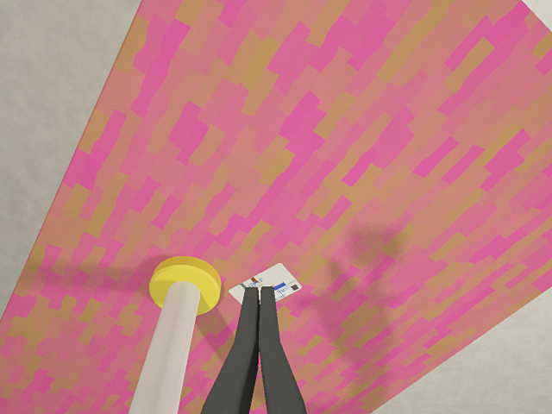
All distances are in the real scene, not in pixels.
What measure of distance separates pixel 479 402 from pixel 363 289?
2.124 metres

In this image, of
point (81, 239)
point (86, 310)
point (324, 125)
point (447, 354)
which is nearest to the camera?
point (324, 125)

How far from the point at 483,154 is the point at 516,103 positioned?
0.192 ft

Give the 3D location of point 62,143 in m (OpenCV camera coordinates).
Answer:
(-0.717, -0.213, 1.239)

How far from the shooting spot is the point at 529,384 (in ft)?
6.542

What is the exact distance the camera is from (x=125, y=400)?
626 mm

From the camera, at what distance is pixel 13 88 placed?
114.3 centimetres

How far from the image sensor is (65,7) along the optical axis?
3.384ft

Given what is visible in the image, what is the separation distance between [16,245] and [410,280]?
153.9 centimetres

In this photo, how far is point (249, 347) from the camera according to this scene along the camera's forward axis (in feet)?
0.376

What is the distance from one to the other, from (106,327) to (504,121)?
56.8 cm

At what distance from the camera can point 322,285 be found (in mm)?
496

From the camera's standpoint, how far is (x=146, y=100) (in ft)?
1.195

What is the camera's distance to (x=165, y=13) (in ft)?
1.067

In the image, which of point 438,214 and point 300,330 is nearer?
point 438,214

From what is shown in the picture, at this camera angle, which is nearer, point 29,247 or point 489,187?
point 489,187

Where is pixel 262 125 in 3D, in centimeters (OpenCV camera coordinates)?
(-1.4, -8.4, 38.0)
